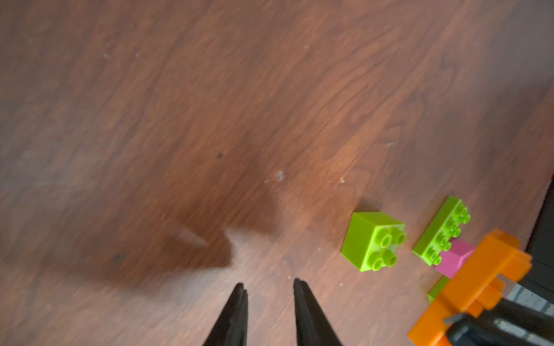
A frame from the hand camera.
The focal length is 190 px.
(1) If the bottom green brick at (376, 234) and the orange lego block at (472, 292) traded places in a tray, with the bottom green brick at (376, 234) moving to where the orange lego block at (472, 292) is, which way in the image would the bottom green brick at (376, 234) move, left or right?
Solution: Right.
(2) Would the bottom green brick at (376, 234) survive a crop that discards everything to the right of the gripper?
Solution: No.
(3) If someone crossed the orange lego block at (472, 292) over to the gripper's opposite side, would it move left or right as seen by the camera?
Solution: Left.
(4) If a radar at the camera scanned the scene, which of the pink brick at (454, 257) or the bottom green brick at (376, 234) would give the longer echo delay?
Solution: The pink brick.
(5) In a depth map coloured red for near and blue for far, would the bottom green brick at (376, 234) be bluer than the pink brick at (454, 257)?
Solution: No.
